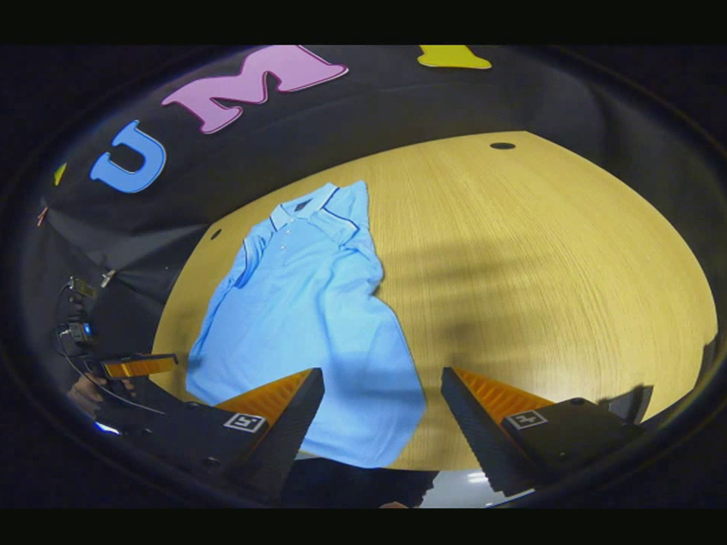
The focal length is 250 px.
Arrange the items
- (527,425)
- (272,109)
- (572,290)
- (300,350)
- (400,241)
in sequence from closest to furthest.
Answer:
(527,425), (572,290), (300,350), (400,241), (272,109)

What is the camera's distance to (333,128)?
1.691 feet

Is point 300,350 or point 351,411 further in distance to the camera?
point 300,350

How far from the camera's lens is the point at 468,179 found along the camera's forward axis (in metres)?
0.359

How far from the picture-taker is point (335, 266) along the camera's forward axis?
1.096ft

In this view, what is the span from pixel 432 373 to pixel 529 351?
0.310 feet

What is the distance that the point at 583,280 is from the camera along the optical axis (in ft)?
0.586

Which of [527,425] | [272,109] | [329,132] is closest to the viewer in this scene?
[527,425]

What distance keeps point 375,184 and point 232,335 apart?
1.368 ft

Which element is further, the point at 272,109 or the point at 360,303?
the point at 272,109

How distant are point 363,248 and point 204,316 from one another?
40.5 cm

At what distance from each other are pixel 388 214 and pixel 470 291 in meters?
0.205

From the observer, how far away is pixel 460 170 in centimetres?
38.3

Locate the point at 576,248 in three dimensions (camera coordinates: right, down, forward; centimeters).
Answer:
(25.3, -3.5, 20.3)

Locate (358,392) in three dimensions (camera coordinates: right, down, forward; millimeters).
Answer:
(-7, 135, 212)

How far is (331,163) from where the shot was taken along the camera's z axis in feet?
2.080

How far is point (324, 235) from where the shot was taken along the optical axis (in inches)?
15.80

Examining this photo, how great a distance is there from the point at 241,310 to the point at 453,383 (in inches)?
14.24

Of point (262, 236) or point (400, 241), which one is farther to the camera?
point (262, 236)

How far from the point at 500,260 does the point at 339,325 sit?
203 mm

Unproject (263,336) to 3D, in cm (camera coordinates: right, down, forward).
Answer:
(-14.4, 10.2, 31.2)

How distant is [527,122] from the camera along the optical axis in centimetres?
43.9

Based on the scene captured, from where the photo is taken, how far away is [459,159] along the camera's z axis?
41.4cm
